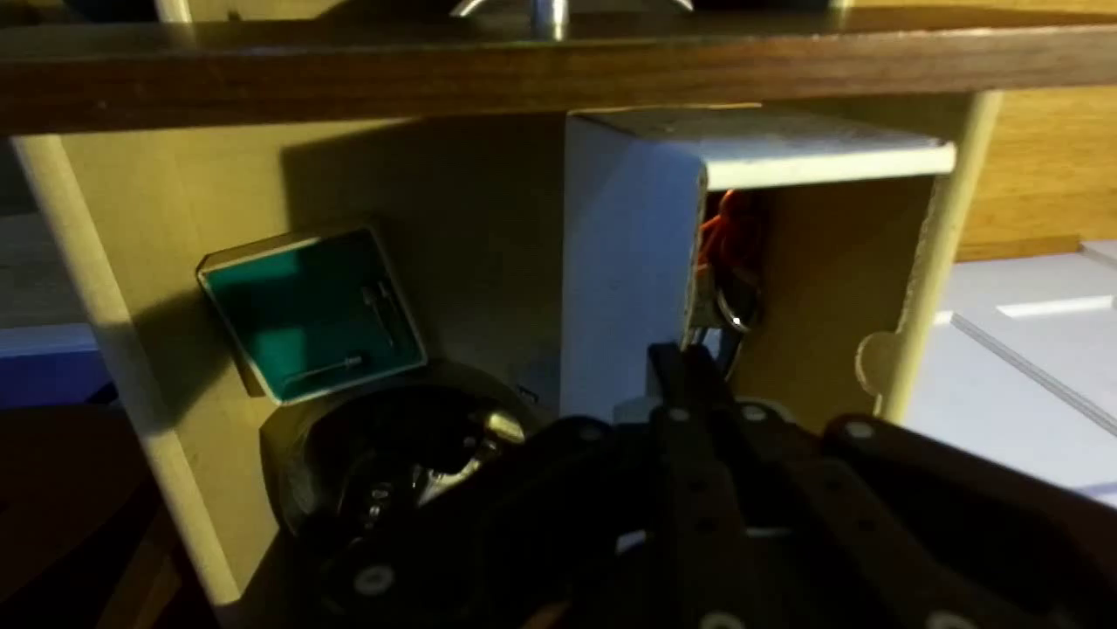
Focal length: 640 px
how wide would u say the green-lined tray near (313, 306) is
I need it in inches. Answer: ~2.9 in
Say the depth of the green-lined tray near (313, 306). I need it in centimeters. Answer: ~27.8 cm
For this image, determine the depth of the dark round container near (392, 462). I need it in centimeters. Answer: ~31.4 cm
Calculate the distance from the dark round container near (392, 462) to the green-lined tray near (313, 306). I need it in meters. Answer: ~0.088 m
